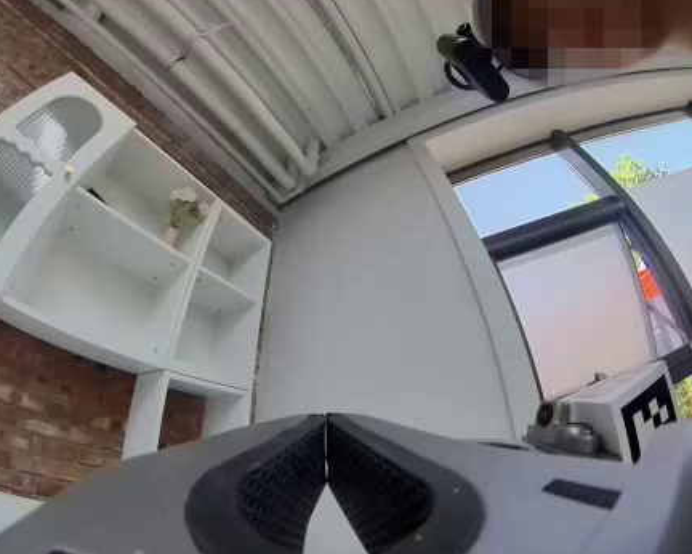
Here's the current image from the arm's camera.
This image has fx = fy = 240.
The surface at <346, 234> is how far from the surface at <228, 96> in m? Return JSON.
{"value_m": 1.21}

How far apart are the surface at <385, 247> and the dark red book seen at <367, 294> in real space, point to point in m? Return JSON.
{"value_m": null}

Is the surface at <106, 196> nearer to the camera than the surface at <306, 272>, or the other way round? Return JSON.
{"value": "surface at <106, 196>"}

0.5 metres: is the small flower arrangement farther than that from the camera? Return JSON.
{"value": true}

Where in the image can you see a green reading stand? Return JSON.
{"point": null}

